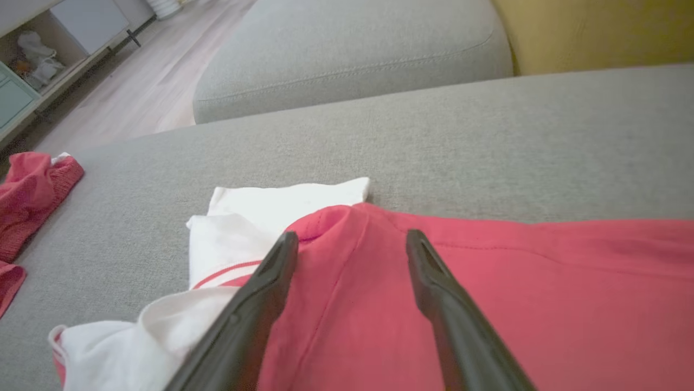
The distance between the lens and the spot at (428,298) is 3 inches.
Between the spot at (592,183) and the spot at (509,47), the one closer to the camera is the spot at (592,183).
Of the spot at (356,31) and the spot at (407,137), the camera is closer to the spot at (407,137).
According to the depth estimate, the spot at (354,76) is 16 inches from the camera.
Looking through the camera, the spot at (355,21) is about 17 inches away.
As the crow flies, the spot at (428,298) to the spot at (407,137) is 6 inches.
